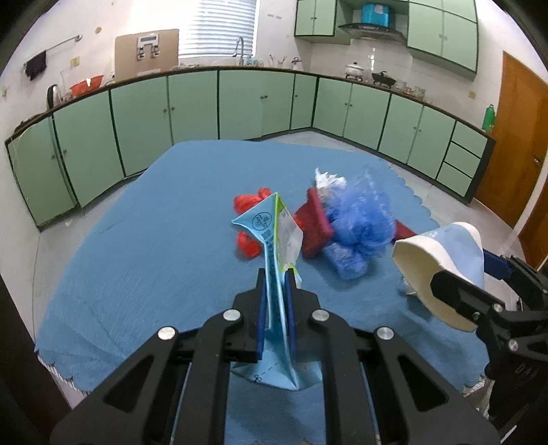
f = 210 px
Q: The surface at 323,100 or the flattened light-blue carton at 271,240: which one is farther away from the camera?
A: surface at 323,100
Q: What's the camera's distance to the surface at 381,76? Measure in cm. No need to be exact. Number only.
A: 170
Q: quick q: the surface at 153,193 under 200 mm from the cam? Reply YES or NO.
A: NO
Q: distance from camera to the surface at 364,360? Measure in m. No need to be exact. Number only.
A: 0.06
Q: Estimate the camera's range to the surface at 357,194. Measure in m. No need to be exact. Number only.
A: 0.21
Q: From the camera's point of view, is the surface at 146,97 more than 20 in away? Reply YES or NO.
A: YES
